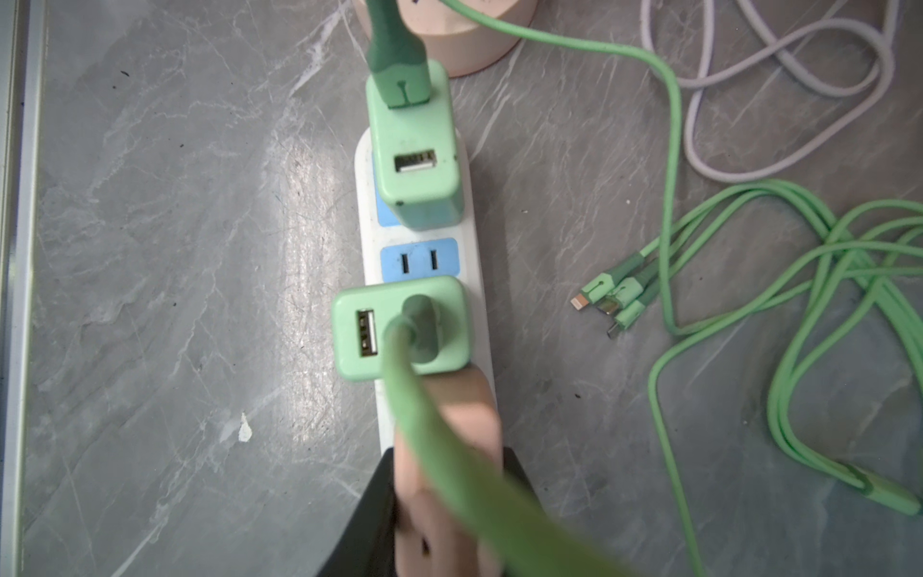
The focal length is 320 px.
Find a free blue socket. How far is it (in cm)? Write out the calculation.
Location: (418, 258)
Opposite edges: (380, 263), (458, 256)
Size in pixels = sqrt((458 - 380)^2 + (263 - 256)^2) = 78 px
Physical size: about 3.3 cm
Depth = focal length * physical size / size in pixels = 320 * 3.3 / 78 = 13.5 cm
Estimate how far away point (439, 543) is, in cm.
7.0
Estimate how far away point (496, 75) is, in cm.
17.3
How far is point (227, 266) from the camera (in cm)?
17.4
